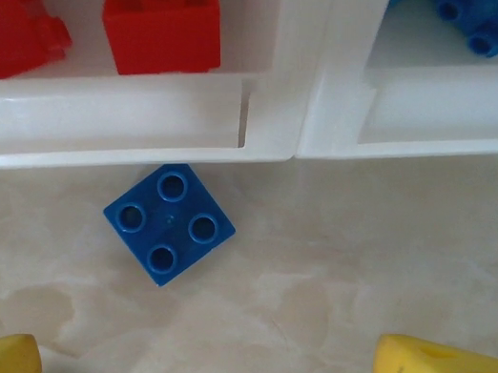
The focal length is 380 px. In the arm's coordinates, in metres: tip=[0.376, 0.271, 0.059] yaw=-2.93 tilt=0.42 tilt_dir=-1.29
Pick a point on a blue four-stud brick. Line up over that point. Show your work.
Blue four-stud brick: pixel (169, 223)
Where the gripper would land: (210, 301)
Offset right in the image ≈ -0.013 m
Offset up in the image ≈ 0.031 m
Image right, in the arm's axes = (cos(yaw), sin(yaw)) = (cos(-2.93), sin(-2.93)) = (-0.978, -0.210)
Image up, in the arm's axes = (-sin(yaw), cos(yaw)) = (0.210, -0.978)
Move = offset right · image right + offset up · image up = -0.013 · (-0.978, -0.210) + 0.031 · (0.210, -0.978) = (0.019, -0.028) m
Target = tip + move = (0.376, 0.271) + (0.019, -0.028) = (0.395, 0.243) m
Length of the move = √(0.019² + (-0.028)²) = 0.034 m
Lined up to begin with (within 0.02 m)? 0.034 ≥ 0.02, so no
